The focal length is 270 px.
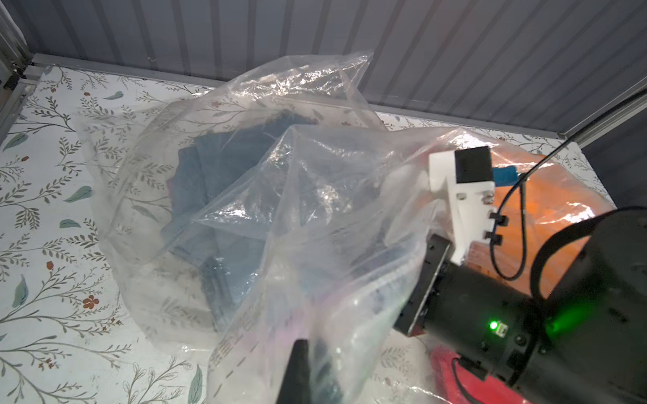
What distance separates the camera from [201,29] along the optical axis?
1.414 feet

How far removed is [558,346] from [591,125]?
0.78 m

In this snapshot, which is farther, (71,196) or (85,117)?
(85,117)

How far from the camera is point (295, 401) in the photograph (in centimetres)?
6.7

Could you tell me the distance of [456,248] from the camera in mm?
212

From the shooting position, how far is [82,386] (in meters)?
0.26

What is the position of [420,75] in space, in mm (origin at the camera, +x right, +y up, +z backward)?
(190, 235, -547)

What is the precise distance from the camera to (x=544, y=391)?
0.16m

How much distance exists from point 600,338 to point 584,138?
81.2 centimetres

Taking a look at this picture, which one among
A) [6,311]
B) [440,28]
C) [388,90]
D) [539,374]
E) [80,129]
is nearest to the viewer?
[539,374]

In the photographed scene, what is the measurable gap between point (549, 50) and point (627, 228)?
1.870 ft

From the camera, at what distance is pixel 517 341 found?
167 mm

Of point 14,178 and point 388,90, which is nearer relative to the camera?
point 14,178

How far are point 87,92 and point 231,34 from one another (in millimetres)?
241

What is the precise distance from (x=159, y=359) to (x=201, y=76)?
442 mm

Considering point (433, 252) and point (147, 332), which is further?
point (147, 332)

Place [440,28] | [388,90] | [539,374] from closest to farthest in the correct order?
1. [539,374]
2. [440,28]
3. [388,90]

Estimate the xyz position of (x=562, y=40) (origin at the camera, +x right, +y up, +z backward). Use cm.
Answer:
(42.8, 27.3, -51.2)

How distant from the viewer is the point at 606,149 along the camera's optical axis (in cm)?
67.5

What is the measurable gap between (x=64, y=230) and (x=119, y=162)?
10.5 centimetres

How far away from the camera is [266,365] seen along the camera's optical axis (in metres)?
0.11

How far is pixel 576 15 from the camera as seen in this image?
0.48 m

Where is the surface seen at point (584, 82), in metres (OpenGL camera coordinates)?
(0.545, 0.236, -0.599)
